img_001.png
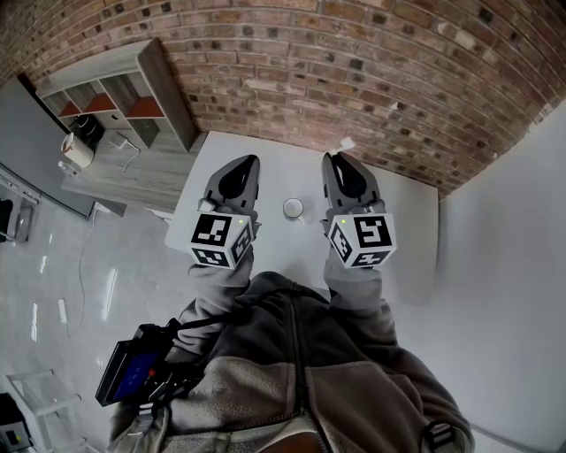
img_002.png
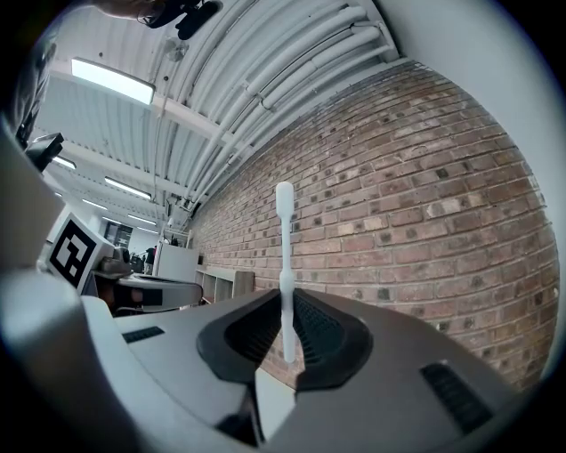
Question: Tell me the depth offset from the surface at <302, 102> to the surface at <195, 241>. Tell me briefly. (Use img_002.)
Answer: 142.4 centimetres more distance.

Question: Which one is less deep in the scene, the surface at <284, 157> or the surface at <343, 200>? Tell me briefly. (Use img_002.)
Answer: the surface at <343, 200>

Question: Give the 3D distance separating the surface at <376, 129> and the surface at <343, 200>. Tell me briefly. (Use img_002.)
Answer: 39.0 centimetres

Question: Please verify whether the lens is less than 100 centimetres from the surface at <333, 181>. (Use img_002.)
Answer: yes

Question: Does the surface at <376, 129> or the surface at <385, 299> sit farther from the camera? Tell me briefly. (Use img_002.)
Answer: Probably the surface at <376, 129>.

